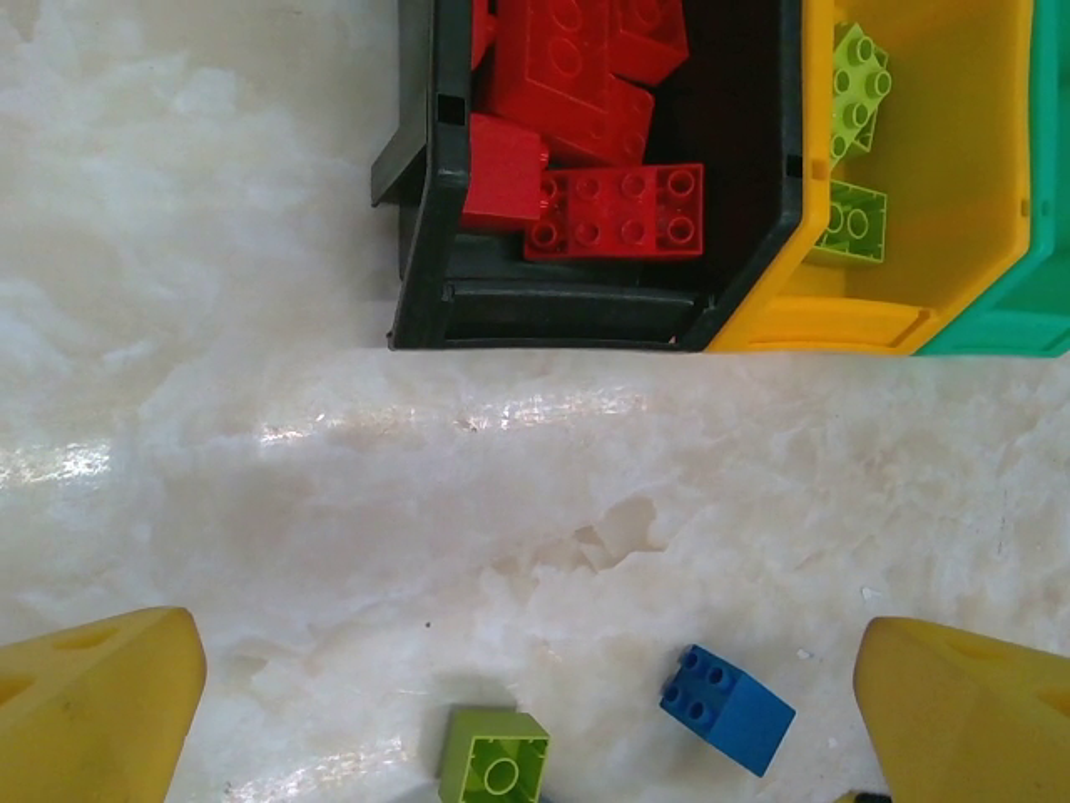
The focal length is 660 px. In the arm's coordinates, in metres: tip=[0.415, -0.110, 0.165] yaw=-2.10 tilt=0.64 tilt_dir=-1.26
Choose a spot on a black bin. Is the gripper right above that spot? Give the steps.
Black bin: pixel (427, 251)
Going straight down, the gripper lands at: (336, 507)
Error right in the picture ≈ 0.011 m
Error up in the picture ≈ 0.076 m
Picture right, in the arm's axes = (cos(yaw), sin(yaw)) = (cos(-2.10), sin(-2.10)) = (-0.505, -0.863)
Picture up, in the arm's axes = (-sin(yaw), cos(yaw)) = (0.863, -0.505)
Move = error right · picture right + error up · picture up = 0.011 · (-0.505, -0.863) + 0.076 · (0.863, -0.505) = (0.060, -0.048) m
Target = tip + move = (0.415, -0.110) + (0.060, -0.048) = (0.475, -0.158) m
Length of the move = √(0.060² + (-0.048)²) = 0.077 m
Lined up (within 0.02 m)? 0.077 ≥ 0.02, so no
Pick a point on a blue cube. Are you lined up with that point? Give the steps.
Blue cube: pixel (728, 711)
Going straight down, the gripper lands at: (336, 507)
Error right in the picture ≈ 0.149 m
Error up in the picture ≈ -0.087 m
Picture right, in the arm's axes = (cos(yaw), sin(yaw)) = (cos(-2.10), sin(-2.10)) = (-0.505, -0.863)
Picture up, in the arm's axes = (-sin(yaw), cos(yaw)) = (0.863, -0.505)
Move = error right · picture right + error up · picture up = 0.149 · (-0.505, -0.863) + (-0.087) · (0.863, -0.505) = (-0.150, -0.085) m
Target = tip + move = (0.415, -0.110) + (-0.150, -0.085) = (0.265, -0.195) m
Length of the move = √((-0.150)² + (-0.085)²) = 0.172 m
Lined up (within 0.02 m)? 0.172 ≥ 0.02, so no
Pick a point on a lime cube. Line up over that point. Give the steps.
Lime cube: pixel (494, 756)
Going straight down, the gripper lands at: (336, 507)
Error right in the picture ≈ 0.052 m
Error up in the picture ≈ -0.089 m
Picture right, in the arm's axes = (cos(yaw), sin(yaw)) = (cos(-2.10), sin(-2.10)) = (-0.505, -0.863)
Picture up, in the arm's axes = (-sin(yaw), cos(yaw)) = (0.863, -0.505)
Move = error right · picture right + error up · picture up = 0.052 · (-0.505, -0.863) + (-0.089) · (0.863, -0.505) = (-0.103, 0.000) m
Target = tip + move = (0.415, -0.110) + (-0.103, 0.000) = (0.312, -0.110) m
Length of the move = √((-0.103)² + 0.000²) = 0.103 m
Already lined up (within 0.02 m)? 0.103 ≥ 0.02, so no
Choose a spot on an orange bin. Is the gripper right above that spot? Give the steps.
Orange bin: pixel (987, 201)
Going straight down, the gripper lands at: (336, 507)
Error right in the picture ≈ 0.240 m
Error up in the picture ≈ 0.120 m
Picture right, in the arm's axes = (cos(yaw), sin(yaw)) = (cos(-2.10), sin(-2.10)) = (-0.505, -0.863)
Picture up, in the arm's axes = (-sin(yaw), cos(yaw)) = (0.863, -0.505)
Move = error right · picture right + error up · picture up = 0.240 · (-0.505, -0.863) + 0.120 · (0.863, -0.505) = (-0.018, -0.268) m
Target = tip + move = (0.415, -0.110) + (-0.018, -0.268) = (0.397, -0.378) m
Length of the move = √((-0.018)² + (-0.268)²) = 0.269 m
Lined up (within 0.02 m)? 0.269 ≥ 0.02, so no
